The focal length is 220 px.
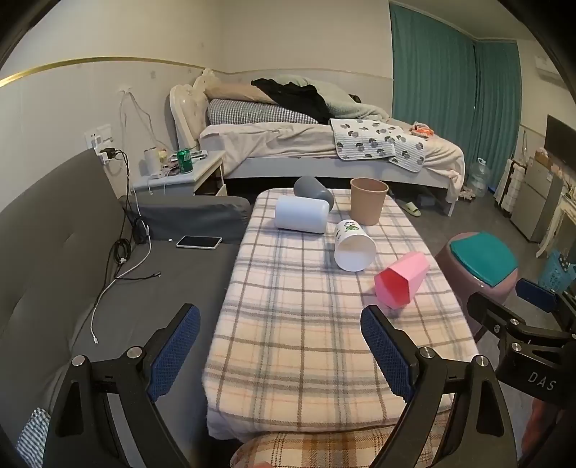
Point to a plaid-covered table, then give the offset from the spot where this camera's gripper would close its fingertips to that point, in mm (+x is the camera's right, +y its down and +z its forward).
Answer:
(288, 342), offset (12, 89, 137)

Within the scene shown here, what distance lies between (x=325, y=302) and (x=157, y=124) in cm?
136.1

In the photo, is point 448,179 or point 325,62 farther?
point 325,62

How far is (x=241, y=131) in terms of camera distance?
128.5cm

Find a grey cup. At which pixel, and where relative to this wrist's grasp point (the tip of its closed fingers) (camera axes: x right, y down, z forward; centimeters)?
[313,190], offset (7.7, -16.3, 36.0)

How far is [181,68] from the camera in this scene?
113.6cm

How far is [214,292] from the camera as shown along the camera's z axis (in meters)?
0.599

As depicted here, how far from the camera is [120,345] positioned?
0.435 metres

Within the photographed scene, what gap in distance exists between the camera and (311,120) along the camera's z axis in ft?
4.315

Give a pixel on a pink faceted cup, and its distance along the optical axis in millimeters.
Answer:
(401, 283), 272 millimeters

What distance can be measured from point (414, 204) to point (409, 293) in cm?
167.6

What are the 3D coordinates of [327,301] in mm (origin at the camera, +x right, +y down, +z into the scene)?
(71, 82, 318)

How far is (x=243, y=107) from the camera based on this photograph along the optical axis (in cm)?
135.5

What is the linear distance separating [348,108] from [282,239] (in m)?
1.562

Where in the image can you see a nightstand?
(180,172)

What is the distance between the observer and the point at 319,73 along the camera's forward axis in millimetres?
2039

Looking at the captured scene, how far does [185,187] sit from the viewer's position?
914mm

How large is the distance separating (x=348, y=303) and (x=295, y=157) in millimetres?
1200

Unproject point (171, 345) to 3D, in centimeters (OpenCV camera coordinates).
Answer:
(-4.3, 3.9, 7.5)

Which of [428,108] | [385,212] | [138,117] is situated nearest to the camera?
[385,212]

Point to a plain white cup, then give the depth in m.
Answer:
[301,215], 0.427 m

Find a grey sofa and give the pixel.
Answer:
(72, 252)

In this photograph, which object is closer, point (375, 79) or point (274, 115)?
point (274, 115)
